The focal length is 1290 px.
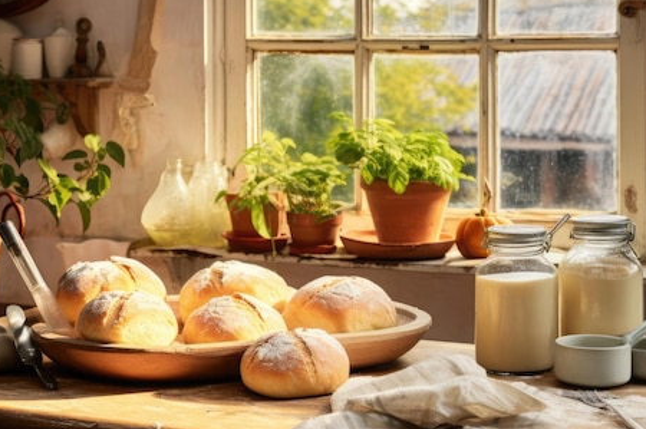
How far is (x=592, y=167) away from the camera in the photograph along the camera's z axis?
3.21m

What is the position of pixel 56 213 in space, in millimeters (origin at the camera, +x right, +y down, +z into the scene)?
(-685, -4, 3321)

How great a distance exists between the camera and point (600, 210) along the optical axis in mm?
3204

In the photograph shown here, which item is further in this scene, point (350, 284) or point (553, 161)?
point (553, 161)

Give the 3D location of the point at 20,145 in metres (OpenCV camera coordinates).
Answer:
(-0.79, -0.18, 3.39)

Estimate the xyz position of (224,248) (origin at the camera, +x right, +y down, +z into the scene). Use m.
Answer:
(-0.26, 0.09, 3.38)

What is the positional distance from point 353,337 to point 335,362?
112 mm

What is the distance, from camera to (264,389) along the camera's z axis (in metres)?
1.93

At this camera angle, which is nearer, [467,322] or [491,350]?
[491,350]

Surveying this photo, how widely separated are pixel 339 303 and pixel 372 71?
4.54 feet

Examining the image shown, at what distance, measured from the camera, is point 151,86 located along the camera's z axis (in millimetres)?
3491

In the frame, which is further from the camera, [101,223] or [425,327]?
[101,223]

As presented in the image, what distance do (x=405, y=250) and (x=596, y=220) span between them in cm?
115

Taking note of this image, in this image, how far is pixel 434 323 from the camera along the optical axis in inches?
128

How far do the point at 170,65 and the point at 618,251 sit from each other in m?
1.73

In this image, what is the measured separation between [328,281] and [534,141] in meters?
1.23

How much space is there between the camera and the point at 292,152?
3.50 m

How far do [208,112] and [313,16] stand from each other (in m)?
0.38

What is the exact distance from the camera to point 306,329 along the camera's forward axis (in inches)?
79.3

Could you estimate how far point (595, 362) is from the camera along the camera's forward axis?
1946mm

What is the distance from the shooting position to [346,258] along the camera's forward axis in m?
3.22
